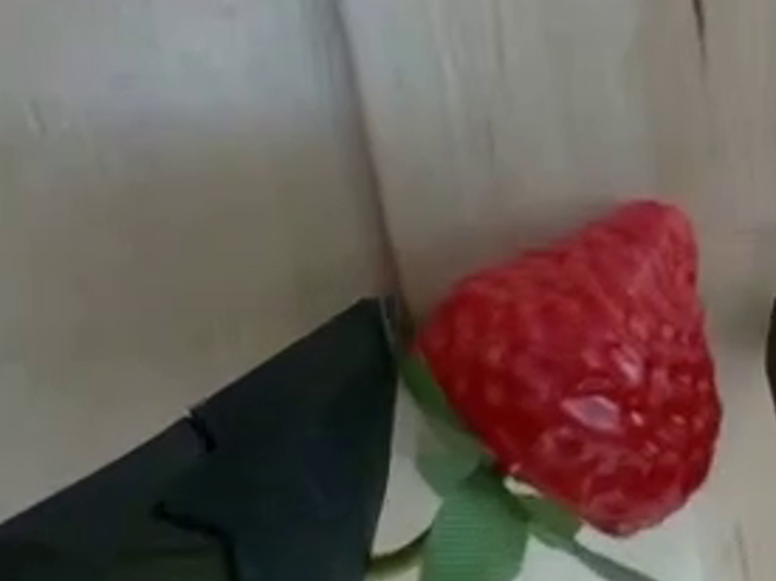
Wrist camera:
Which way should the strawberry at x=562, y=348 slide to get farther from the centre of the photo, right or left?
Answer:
right
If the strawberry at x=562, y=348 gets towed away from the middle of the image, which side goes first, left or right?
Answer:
right
